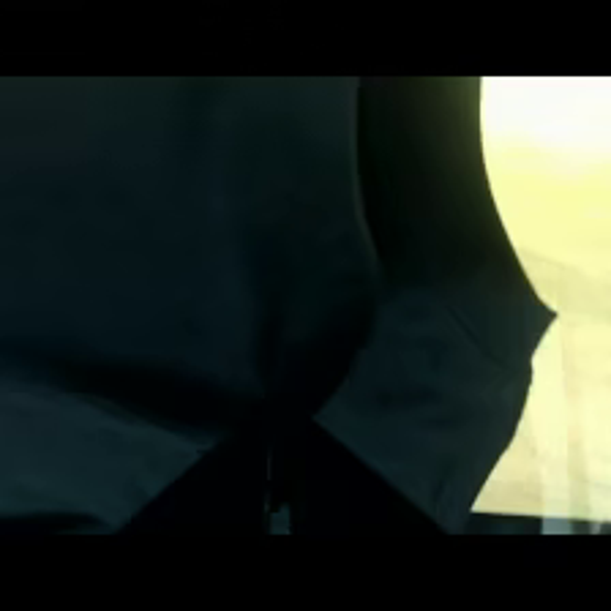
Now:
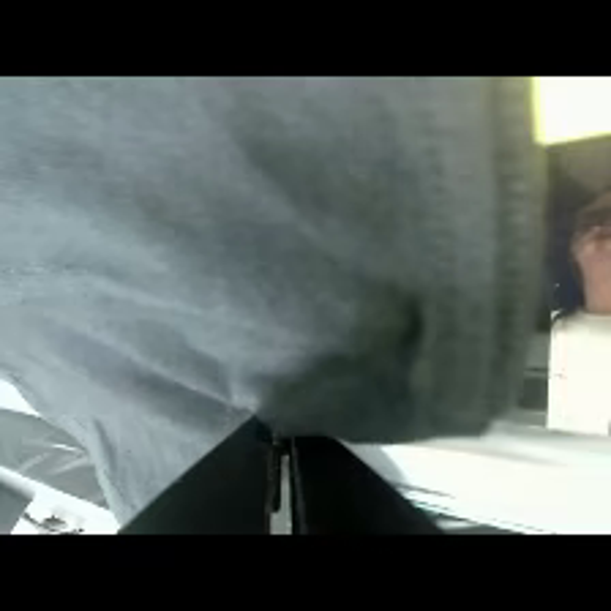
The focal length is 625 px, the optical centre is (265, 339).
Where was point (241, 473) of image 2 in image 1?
on the gripper
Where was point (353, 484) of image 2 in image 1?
on the gripper
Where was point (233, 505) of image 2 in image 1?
on the gripper
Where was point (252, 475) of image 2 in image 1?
on the gripper
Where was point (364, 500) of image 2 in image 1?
on the gripper
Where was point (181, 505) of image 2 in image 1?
on the gripper
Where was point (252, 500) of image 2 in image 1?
on the gripper
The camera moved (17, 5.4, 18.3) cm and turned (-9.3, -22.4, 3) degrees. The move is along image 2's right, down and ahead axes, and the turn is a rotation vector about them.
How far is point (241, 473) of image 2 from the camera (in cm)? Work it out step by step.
In image 1: it moves with the camera, so can't triangulate
Depth by eye ~ 12.1 cm
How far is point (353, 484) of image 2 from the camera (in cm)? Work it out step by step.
In image 1: it moves with the camera, so can't triangulate
Depth by eye ~ 11.6 cm
